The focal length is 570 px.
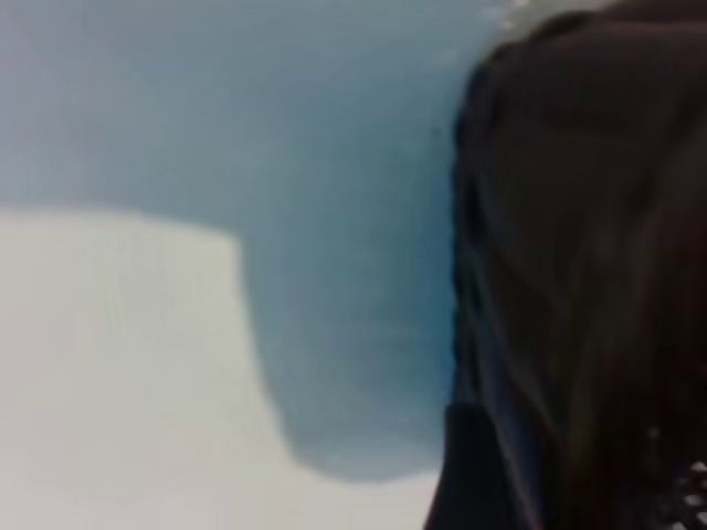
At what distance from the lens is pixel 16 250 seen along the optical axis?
0.122m
